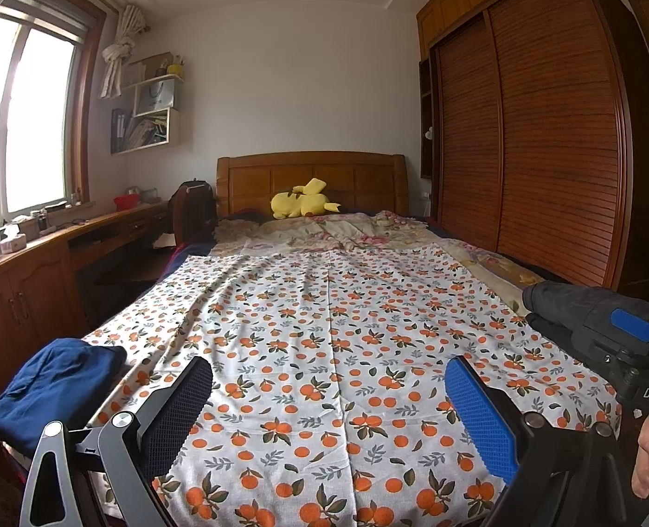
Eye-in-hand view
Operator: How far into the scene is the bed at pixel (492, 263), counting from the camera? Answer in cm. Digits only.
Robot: 94.8
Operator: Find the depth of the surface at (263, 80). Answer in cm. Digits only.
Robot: 191.8
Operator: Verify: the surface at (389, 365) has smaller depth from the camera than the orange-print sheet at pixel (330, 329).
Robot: yes
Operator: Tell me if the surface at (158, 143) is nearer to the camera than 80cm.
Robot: no
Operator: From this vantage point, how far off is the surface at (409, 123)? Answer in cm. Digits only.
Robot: 212.7
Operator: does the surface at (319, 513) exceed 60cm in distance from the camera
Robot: no
